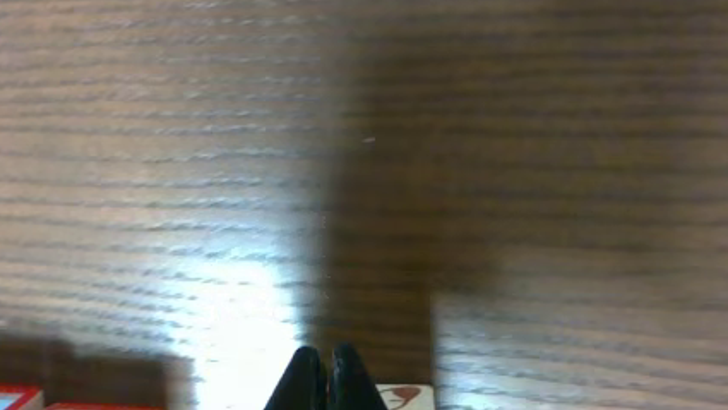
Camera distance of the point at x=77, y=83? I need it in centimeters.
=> It's roughly 11.7 cm from the lens.
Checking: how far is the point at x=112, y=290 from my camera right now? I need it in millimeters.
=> Around 124 mm.
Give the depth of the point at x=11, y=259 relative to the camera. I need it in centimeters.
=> The depth is 12.5 cm.
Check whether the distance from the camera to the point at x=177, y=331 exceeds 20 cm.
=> No
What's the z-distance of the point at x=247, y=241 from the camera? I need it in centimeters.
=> I'd estimate 11.9 cm.
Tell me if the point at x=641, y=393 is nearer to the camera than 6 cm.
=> No
